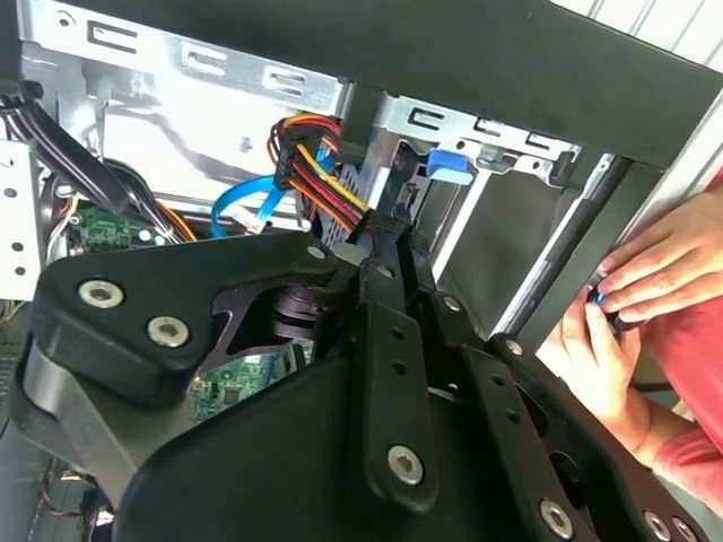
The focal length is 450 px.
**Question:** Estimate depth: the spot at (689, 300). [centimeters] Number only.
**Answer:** 40.8

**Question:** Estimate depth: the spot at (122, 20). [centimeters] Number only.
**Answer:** 11.1

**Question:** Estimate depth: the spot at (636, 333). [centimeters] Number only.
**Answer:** 50.1

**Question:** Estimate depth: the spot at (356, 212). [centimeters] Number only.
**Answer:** 16.1

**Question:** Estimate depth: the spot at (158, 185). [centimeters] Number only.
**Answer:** 31.3

